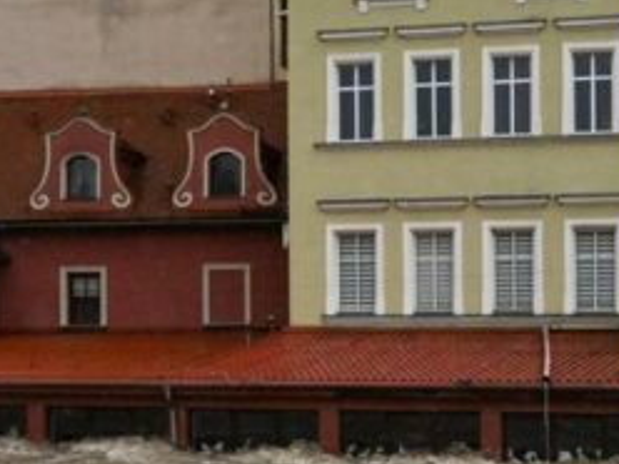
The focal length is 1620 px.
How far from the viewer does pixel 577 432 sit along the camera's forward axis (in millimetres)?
26211

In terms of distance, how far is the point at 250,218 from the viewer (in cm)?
3432

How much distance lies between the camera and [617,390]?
25793mm

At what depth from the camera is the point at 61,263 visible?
119 ft

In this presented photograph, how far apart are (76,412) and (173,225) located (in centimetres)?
679

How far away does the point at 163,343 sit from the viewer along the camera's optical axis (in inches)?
1321

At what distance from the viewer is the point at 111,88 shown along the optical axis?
3930cm

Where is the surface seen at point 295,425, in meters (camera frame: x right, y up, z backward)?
(-0.23, -3.34, -27.84)

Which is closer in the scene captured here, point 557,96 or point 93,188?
point 557,96

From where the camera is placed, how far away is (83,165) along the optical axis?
35987mm

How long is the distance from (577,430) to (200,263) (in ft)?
38.1

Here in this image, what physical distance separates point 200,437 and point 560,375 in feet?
21.2

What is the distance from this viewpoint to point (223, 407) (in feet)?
92.9

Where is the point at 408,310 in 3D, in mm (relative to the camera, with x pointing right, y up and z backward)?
(1876, -1497, -30689)

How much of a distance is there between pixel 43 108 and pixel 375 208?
420 inches

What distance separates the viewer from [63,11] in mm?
40946

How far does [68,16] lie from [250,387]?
16050 millimetres

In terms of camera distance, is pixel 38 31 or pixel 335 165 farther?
pixel 38 31

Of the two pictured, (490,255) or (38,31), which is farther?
(38,31)

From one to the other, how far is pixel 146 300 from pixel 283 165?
4251 mm

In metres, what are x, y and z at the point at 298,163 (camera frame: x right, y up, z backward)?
(-0.21, 1.32, -31.42)
